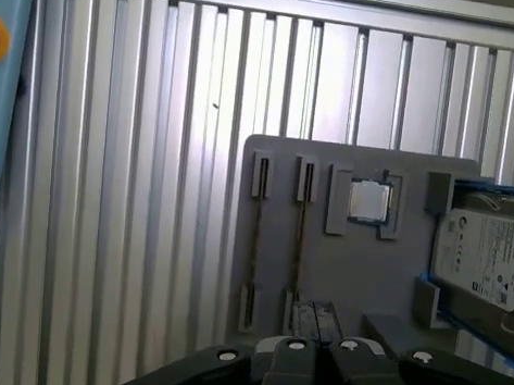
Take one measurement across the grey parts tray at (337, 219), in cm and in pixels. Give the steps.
Real size ≈ 17.1 cm
Edges: (236, 234), (430, 253)
Apparent size = sqrt((430 - 236)^2 + (253 - 234)^2) = 195 px
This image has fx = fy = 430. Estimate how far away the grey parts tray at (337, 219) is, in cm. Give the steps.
Distance = focal length * real size / apparent size = 430 * 17.1 / 195 = 37.7 cm
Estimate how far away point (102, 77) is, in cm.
34.4
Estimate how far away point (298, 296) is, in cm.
35.8
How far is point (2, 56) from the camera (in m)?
0.304
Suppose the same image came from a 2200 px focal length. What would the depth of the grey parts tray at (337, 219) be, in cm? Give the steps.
Distance = focal length * real size / apparent size = 2200 * 17.1 / 195 = 192.9 cm
